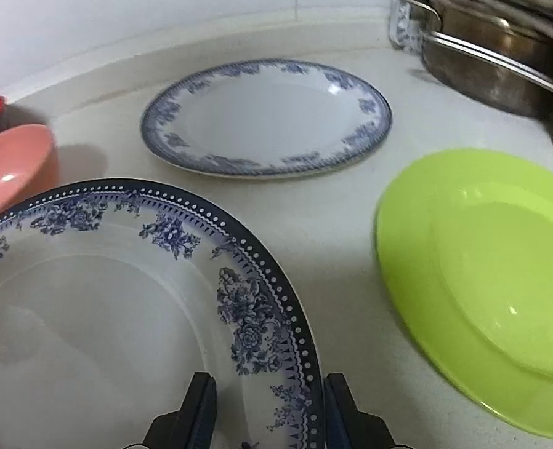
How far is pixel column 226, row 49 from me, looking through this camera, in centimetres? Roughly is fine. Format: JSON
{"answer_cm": 41}
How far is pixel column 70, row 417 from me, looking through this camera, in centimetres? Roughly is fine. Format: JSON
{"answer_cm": 12}
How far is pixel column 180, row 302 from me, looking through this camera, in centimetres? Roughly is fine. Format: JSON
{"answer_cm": 14}
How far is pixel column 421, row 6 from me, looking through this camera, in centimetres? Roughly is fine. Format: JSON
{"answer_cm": 35}
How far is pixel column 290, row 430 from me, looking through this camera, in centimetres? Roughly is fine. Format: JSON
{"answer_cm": 10}
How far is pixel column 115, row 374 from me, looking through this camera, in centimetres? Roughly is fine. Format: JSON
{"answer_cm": 13}
